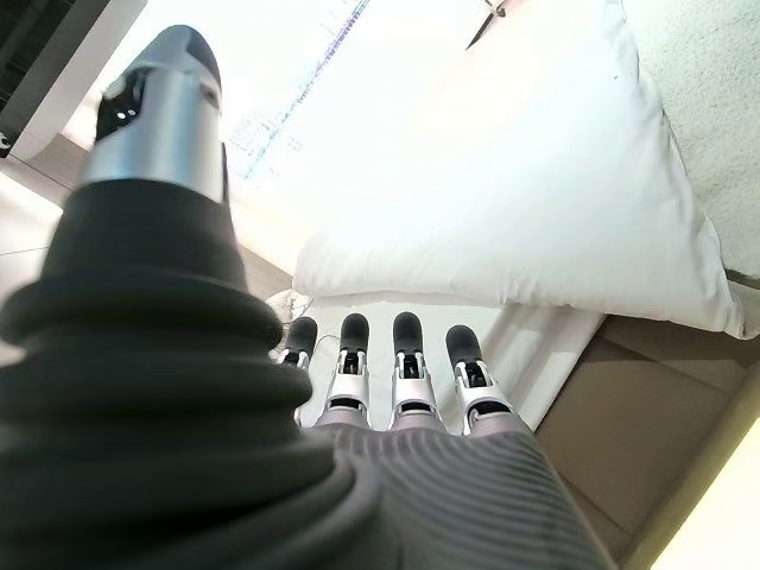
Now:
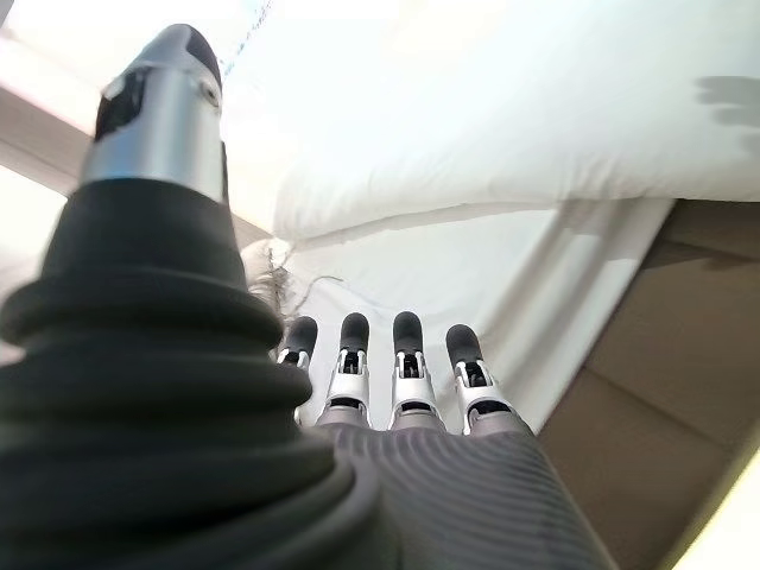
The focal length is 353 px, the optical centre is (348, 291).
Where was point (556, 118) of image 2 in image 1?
[499, 238]
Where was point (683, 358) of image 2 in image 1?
[606, 446]
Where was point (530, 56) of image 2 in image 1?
[489, 182]
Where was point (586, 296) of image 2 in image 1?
[531, 382]
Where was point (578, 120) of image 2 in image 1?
[514, 243]
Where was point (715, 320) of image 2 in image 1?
[633, 415]
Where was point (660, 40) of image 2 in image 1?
[578, 187]
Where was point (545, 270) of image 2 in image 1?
[493, 357]
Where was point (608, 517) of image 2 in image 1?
out of view
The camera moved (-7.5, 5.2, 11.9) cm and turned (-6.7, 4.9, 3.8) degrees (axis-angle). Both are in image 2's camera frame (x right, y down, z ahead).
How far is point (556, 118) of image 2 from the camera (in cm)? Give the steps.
Match in image 1: (499, 238)
Lens distortion: small
Without the rotation = (499, 238) rotated by (6.7, -4.9, -3.8) degrees = (463, 188)
Parallax in x = 463 - 556 = -93 px
Pixels from centre = 463 - 348 = 115 px
Depth = (focal length * move right - pixels from centre * move ahead) / parallax = (353 * (-7.5) - 115 * 11.9) / (-93) = (-2647.5 - 1368.5) / (-93) = -4016 / (-93) = 43.2 cm
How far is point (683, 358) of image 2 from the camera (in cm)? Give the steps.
Match in image 1: (606, 446)
Lens distortion: small
Without the rotation = (606, 446) rotated by (6.7, -4.9, -3.8) degrees = (561, 377)
Parallax in x = 561 - 683 = -122 px
Pixels from centre = 561 - 348 = 213 px
Depth = (focal length * move right - pixels from centre * move ahead) / parallax = (353 * (-7.5) - 213 * 11.9) / (-122) = (-2647.5 - 2534.7) / (-122) = -5182.2 / (-122) = 42.5 cm
